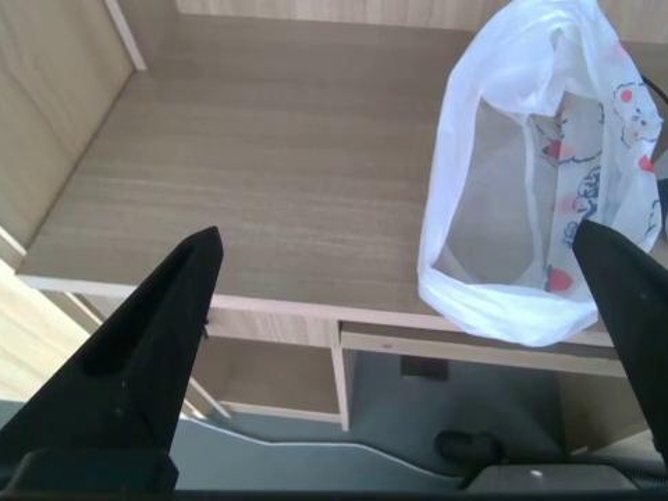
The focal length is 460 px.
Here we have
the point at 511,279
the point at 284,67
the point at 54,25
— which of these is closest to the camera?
the point at 511,279

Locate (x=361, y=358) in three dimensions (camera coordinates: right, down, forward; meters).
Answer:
(0.068, 0.267, 1.121)

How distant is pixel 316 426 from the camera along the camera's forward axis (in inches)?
40.93

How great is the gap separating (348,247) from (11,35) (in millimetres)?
368

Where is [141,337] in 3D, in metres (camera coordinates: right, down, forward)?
(-0.038, 0.017, 0.090)

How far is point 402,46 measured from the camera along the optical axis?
2.120ft

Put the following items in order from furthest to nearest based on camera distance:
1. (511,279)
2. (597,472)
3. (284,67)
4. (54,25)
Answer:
(597,472) → (284,67) → (54,25) → (511,279)

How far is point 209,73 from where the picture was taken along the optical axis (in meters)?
0.613

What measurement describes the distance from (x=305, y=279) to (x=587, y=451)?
79.3cm

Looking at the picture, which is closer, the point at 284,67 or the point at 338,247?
the point at 338,247

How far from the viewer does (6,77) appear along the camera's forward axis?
425mm

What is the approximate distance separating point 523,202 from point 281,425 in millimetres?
794

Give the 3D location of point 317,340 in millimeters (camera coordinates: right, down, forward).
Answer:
(-18, 107, 541)

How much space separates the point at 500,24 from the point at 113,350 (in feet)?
1.572

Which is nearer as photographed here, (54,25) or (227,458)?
(54,25)

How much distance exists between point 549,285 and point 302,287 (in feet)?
0.776

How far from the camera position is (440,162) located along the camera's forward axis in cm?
38.1

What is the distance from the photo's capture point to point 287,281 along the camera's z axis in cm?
43.4

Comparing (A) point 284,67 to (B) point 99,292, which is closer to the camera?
(B) point 99,292

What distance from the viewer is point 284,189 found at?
49.9 cm

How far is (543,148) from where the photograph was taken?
516 mm

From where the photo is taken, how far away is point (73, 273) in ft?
1.455

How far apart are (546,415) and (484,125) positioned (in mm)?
794
